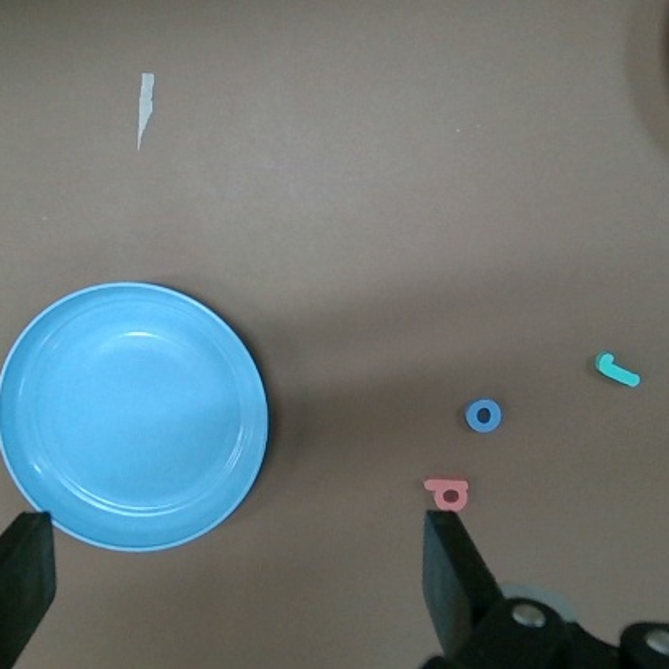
Relative to the jaws, the side-to-side position of the blue plate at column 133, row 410 is 10 cm to the left.
Along the camera's viewing axis, the blue plate is 47 cm out.
